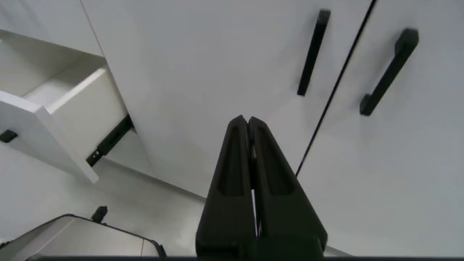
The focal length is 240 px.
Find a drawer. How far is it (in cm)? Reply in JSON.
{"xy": [63, 112], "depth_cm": 41.9}
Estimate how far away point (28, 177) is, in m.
0.898
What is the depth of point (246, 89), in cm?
37.6
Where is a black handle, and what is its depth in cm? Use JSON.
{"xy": [408, 40], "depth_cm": 23.3}
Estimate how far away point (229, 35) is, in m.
0.316
